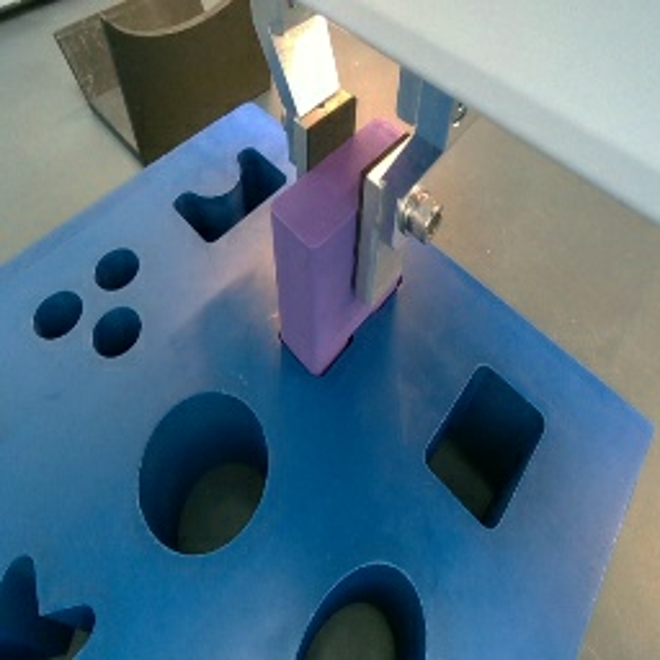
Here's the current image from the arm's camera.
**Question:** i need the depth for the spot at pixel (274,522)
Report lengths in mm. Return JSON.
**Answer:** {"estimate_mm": 129}

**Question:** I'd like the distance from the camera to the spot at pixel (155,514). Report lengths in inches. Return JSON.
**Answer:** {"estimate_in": 5.7}

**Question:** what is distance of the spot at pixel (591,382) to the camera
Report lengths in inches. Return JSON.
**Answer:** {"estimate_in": 6.1}

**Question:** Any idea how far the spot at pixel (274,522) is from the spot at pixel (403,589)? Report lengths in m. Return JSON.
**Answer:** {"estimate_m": 0.045}

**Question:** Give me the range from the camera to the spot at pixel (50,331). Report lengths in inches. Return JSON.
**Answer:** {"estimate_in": 6.7}

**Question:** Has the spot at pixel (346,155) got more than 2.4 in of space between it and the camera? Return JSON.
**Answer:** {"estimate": true}

